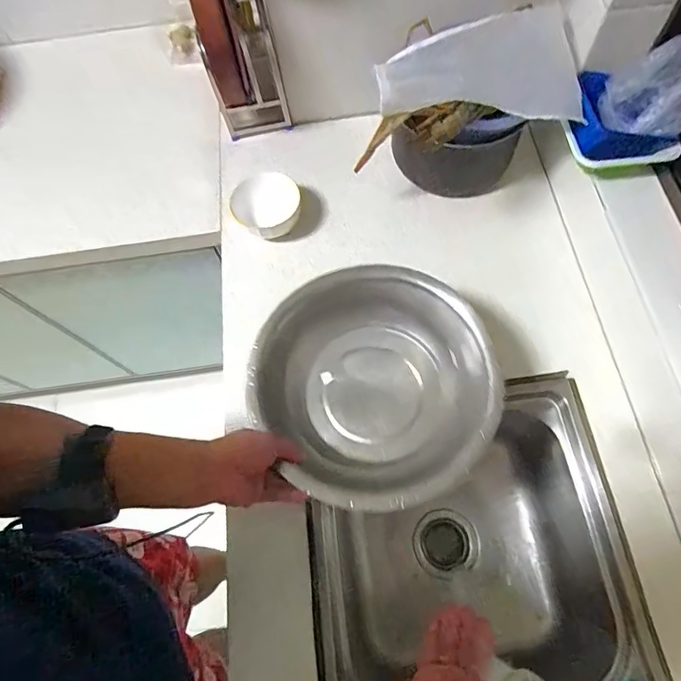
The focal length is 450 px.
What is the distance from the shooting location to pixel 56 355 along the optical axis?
4.272ft

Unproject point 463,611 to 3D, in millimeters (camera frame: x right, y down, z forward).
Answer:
(151, 334, 540)

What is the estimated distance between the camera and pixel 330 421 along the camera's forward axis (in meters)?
0.630

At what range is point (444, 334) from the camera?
62.2cm

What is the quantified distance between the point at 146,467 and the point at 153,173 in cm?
117.9

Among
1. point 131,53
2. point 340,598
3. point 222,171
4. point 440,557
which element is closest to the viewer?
point 340,598

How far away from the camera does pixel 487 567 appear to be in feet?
2.446

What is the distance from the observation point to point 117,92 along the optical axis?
117.7 cm

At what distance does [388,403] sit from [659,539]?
0.508 m

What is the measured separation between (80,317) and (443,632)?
0.983m

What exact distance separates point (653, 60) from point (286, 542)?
32.41 inches

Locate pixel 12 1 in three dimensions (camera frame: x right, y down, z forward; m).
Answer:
(-0.683, -0.708, 0.981)

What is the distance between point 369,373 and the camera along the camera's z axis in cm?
63.9

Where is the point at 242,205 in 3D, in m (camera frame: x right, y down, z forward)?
(-0.176, -0.242, 0.824)

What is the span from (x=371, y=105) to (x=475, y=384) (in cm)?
58.1

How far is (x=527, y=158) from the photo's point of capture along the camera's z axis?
774 mm

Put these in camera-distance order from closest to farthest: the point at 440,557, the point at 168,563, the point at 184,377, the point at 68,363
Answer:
the point at 168,563 → the point at 440,557 → the point at 68,363 → the point at 184,377

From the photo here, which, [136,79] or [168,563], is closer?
[168,563]

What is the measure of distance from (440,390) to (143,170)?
47.04 inches

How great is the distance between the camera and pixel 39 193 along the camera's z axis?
1424 mm

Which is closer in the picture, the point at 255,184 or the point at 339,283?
the point at 339,283

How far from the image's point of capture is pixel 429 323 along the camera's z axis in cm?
62.7
